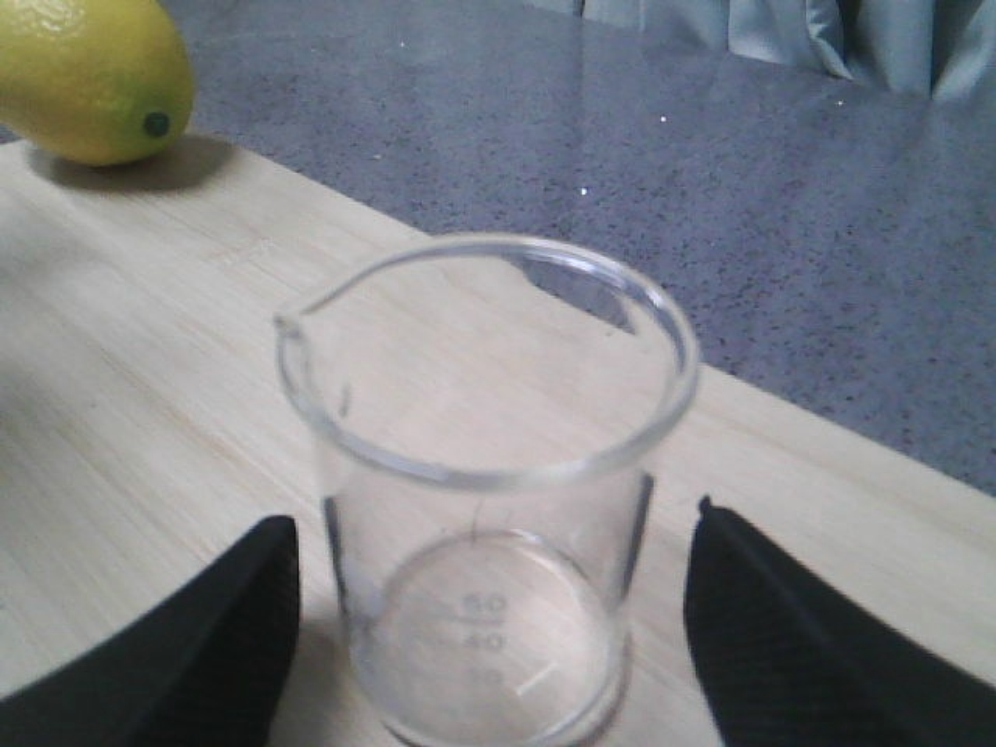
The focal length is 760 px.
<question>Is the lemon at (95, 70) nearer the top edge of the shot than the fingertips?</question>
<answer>Yes.</answer>
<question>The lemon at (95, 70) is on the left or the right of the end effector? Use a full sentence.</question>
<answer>Relative to the end effector, the lemon at (95, 70) falls on the left.</answer>
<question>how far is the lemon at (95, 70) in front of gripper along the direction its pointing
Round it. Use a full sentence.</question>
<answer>Counting only the direction the gripper points, the lemon at (95, 70) is ahead of the jaw tips by 15 cm.</answer>
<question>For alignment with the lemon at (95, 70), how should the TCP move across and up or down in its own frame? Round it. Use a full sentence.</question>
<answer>The in-plane displacement from the gripper axis to the lemon at (95, 70) amounts to 12 cm to the left and 7 cm up.</answer>
